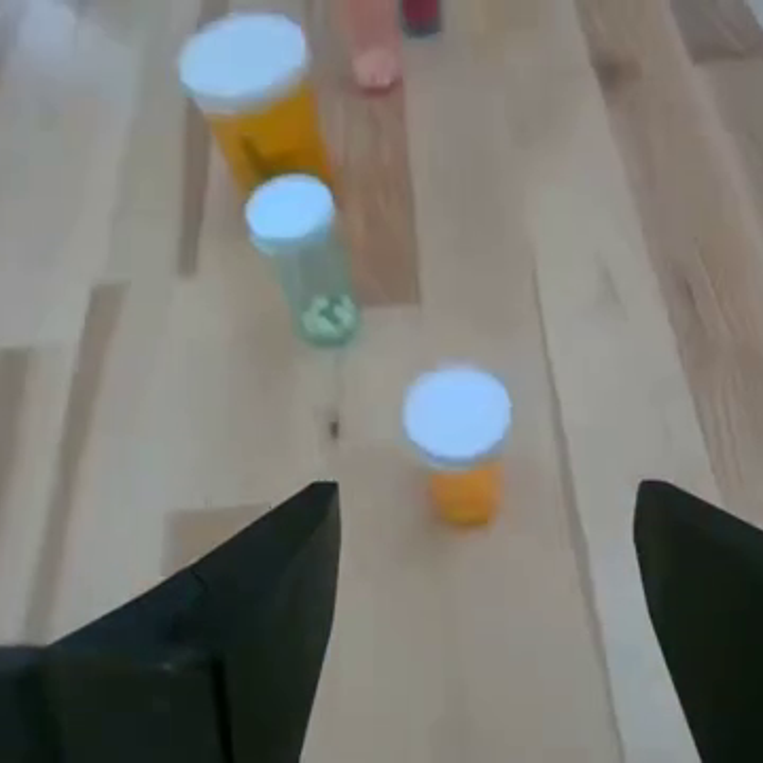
**Question:** Which side of the gripper jaws is the cap located at (291, 204) on in the image, right or left?
**Answer:** left

**Question:** Is the orange medicine bottle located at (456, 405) within 0.98 in of the gripper's fingertips, taking the shortest straight path? Answer yes or no.
**Answer:** No

**Question:** The orange medicine bottle remains still. In the picture, must the cap located at (291, 204) travel down or up to get to it?
**Answer:** down

